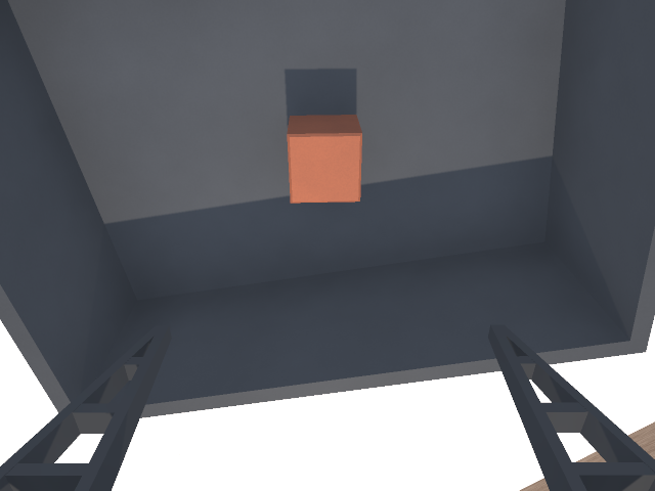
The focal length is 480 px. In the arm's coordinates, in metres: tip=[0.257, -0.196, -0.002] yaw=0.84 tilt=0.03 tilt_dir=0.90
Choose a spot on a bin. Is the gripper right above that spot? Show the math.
Bin: pixel (322, 291)
Where the gripper would land: (322, 199)
Error right in the picture ≈ 0.000 m
Error up in the picture ≈ -0.063 m
Picture right, in the arm's axes = (cos(yaw), sin(yaw)) = (cos(0.84), sin(0.84)) = (0.667, 0.745)
Picture up, in the arm's axes = (-sin(yaw), cos(yaw)) = (-0.745, 0.667)
Move = error right · picture right + error up · picture up = 0.000 · (0.667, 0.745) + (-0.063) · (-0.745, 0.667) = (0.047, -0.042) m
New position = tip + move = (0.257, -0.196) + (0.047, -0.042) = (0.304, -0.238) m
Distance to move = √(0.047² + (-0.042)²) = 0.063 m
Lined up (within 0.02 m)? 0.063 ≥ 0.02, so no
